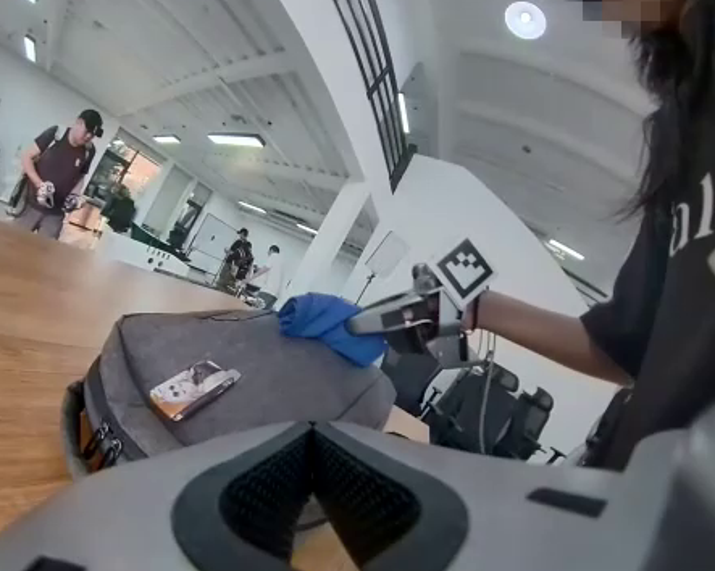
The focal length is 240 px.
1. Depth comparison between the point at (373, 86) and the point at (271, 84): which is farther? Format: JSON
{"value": "point at (373, 86)"}
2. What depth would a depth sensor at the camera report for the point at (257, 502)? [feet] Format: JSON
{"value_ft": 0.2}
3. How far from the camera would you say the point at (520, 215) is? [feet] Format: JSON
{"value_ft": 16.0}
